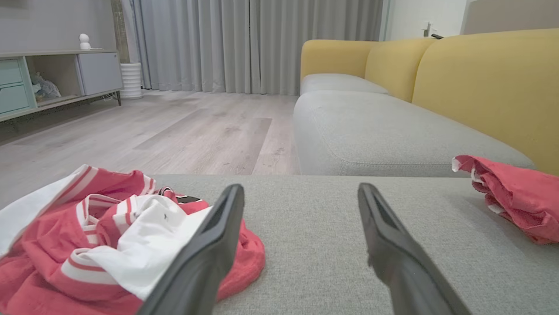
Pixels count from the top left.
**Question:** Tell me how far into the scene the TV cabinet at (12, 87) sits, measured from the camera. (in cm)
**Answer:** 173.0 centimetres.

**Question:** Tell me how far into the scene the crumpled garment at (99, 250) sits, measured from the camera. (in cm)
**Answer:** 20.9 centimetres.

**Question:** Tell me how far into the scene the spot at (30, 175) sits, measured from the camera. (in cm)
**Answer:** 133.7 centimetres.

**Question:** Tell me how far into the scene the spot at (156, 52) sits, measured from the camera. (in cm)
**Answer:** 369.2 centimetres.

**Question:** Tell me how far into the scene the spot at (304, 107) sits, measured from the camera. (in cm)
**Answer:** 133.8 centimetres.

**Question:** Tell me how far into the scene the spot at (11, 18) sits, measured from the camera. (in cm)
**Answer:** 207.1 centimetres.

